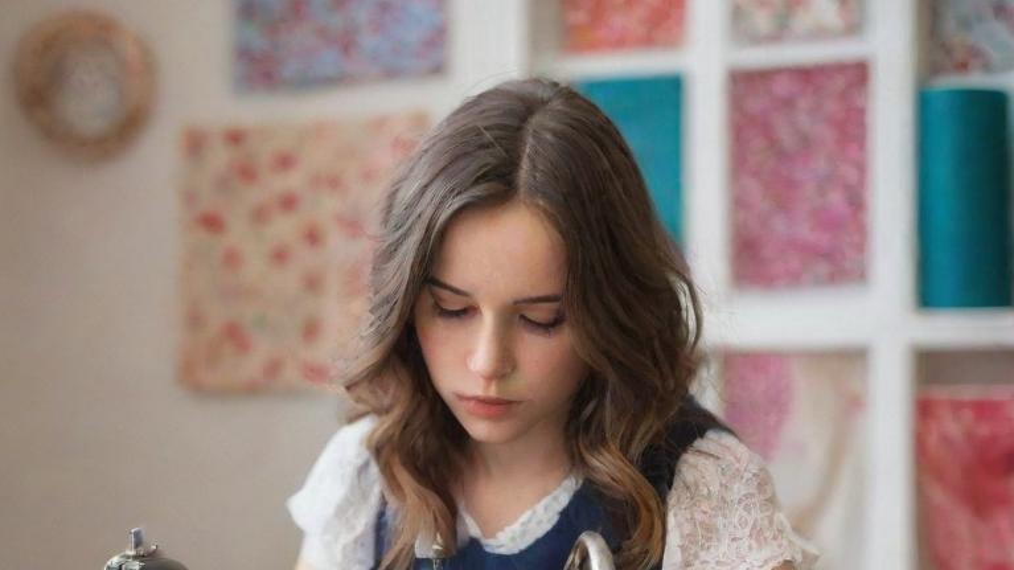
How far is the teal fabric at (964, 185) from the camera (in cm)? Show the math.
Edge pixels: (966, 87), (964, 309)
Physical size: about 39.4 cm
Size in pixels = sqrt((966 - 964)^2 + (309 - 87)^2) = 222 px
Focal length: about 1620 px
Distance from the camera = focal length * physical size / size in pixels = 1620 * 39.4 / 222 = 287.5 cm
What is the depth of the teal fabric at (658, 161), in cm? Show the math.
Edge pixels: (577, 81), (680, 243)
Physical size: about 36.3 cm
Size in pixels = sqrt((680 - 577)^2 + (243 - 81)^2) = 192 px
Distance from the camera = focal length * physical size / size in pixels = 1620 * 36.3 / 192 = 306.3 cm
